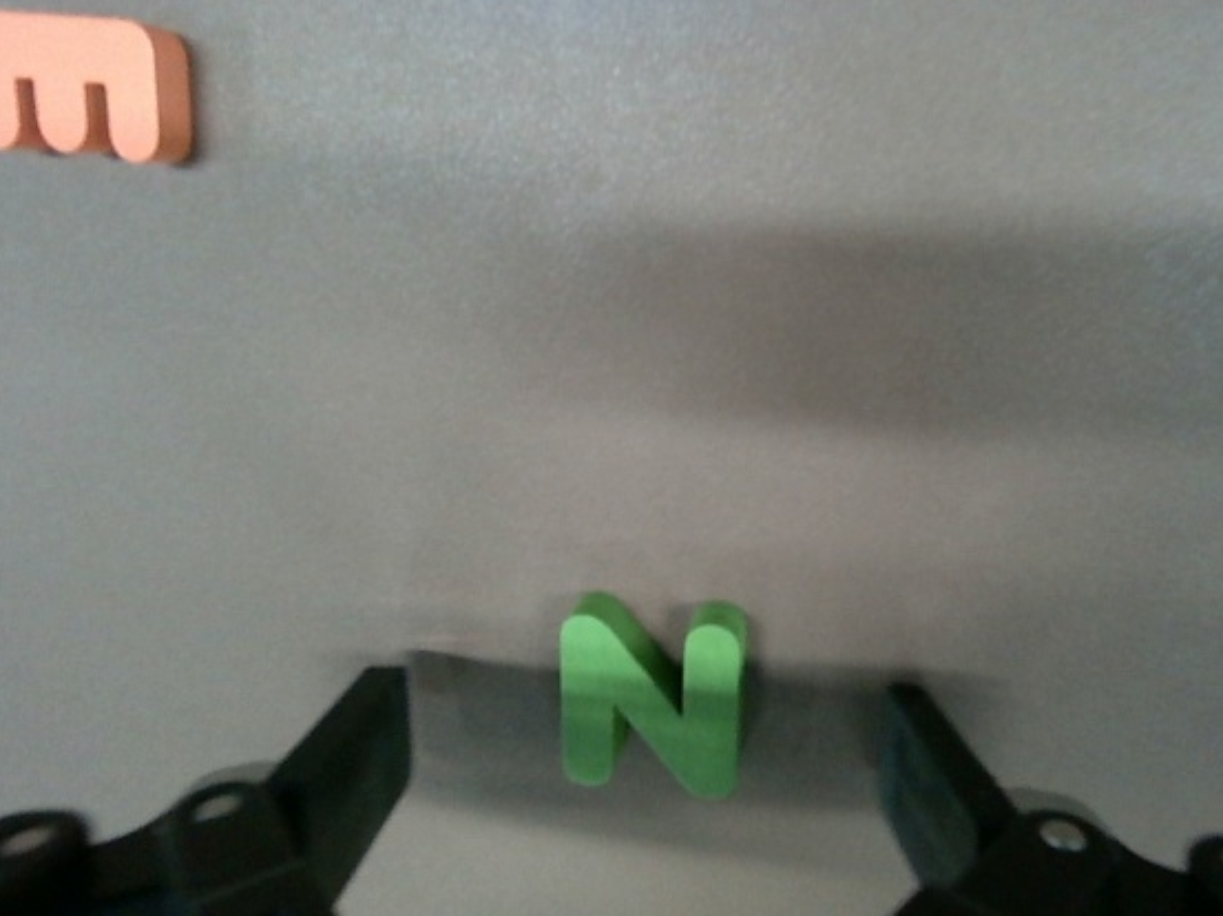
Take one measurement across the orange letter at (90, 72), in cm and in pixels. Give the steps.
True span ≈ 2.0 cm
Endpoints: (86, 150), (94, 16)
Span in pixels = √((94 - 86)² + (150 - 16)²) = 134 px
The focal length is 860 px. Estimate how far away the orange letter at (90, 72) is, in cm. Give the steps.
Distance = focal length × true span / span in pixels = 860 × 2.0 / 134 = 12.8 cm
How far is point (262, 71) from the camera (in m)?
0.132
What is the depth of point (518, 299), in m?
0.135
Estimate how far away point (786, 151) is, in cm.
12.5
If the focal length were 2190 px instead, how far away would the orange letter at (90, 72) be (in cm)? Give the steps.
Distance = focal length × true span / span in pixels = 2190 × 2.0 / 134 = 32.7 cm
